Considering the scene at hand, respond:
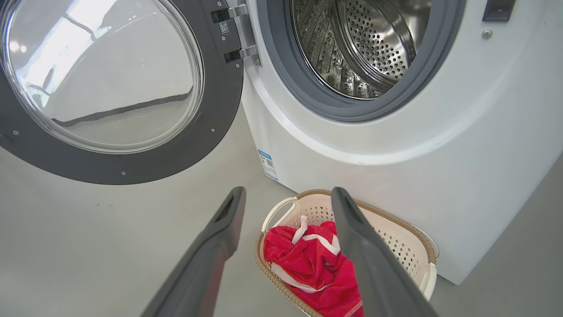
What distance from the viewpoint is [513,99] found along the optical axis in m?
0.21

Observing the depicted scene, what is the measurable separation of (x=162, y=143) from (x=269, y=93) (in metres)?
0.27

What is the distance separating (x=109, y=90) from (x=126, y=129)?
0.251 ft

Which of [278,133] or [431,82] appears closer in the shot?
[431,82]

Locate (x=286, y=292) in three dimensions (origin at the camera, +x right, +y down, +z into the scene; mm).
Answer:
(8, 242, 378)

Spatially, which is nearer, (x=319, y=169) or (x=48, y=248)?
(x=319, y=169)

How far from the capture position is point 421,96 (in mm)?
289

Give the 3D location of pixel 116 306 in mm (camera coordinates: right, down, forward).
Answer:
(-411, 375, 511)

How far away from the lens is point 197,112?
46.4cm

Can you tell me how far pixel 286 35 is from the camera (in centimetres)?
46.2

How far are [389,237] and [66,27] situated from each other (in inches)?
26.31

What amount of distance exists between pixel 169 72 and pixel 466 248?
0.61 metres

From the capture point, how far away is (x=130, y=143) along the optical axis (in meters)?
0.43

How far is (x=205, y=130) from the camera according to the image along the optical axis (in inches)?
19.49

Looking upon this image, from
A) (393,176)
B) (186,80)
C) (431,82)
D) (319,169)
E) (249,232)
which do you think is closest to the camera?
(431,82)

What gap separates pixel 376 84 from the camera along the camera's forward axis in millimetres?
614

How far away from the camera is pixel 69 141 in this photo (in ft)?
1.22

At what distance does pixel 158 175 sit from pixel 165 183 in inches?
18.07

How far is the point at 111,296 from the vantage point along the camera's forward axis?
21.15 inches

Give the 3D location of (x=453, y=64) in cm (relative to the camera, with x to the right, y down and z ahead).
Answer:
(20.1, -10.7, 24.4)

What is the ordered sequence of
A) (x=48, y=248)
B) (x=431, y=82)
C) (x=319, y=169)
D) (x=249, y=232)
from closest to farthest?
(x=431, y=82) → (x=319, y=169) → (x=249, y=232) → (x=48, y=248)

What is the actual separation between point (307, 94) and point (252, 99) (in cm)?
17.9

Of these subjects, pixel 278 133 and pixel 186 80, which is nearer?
pixel 186 80
